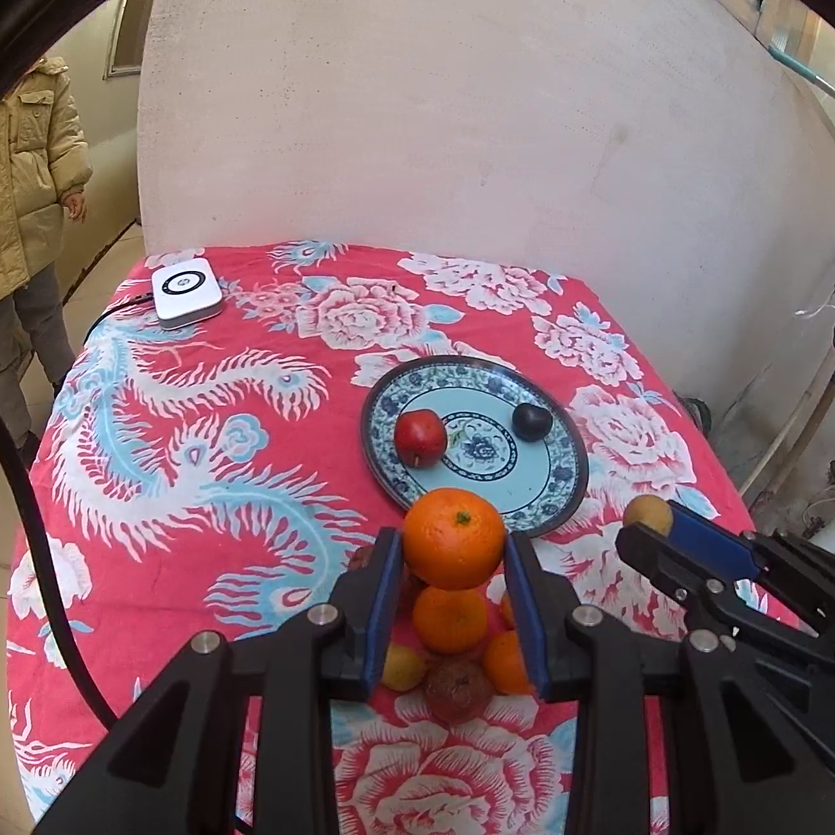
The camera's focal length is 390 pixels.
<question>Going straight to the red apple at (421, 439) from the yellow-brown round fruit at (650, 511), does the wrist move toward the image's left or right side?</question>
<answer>left</answer>
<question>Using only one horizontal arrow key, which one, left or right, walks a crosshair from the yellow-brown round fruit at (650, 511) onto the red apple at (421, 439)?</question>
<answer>left</answer>
